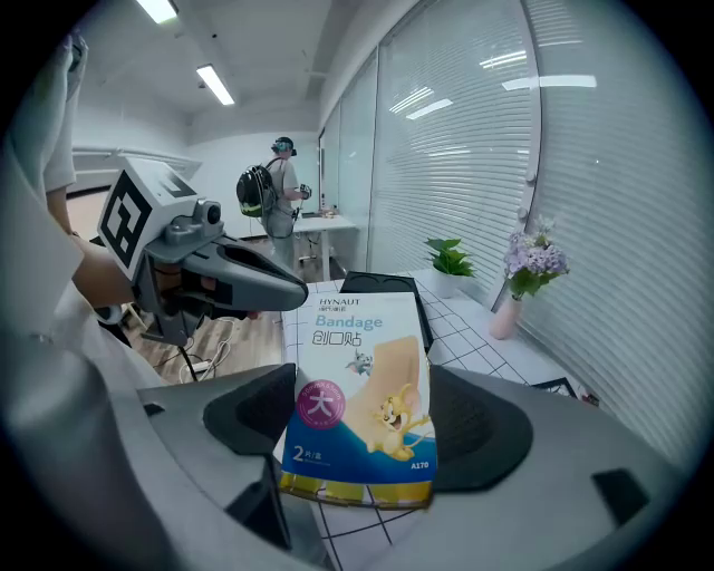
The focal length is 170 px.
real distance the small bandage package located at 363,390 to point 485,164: 725mm.
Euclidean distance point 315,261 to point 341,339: 2808mm.
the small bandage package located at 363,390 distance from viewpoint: 87mm.
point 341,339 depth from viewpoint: 105mm.
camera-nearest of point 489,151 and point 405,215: Point 489,151.
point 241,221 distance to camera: 3438mm.
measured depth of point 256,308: 127mm.
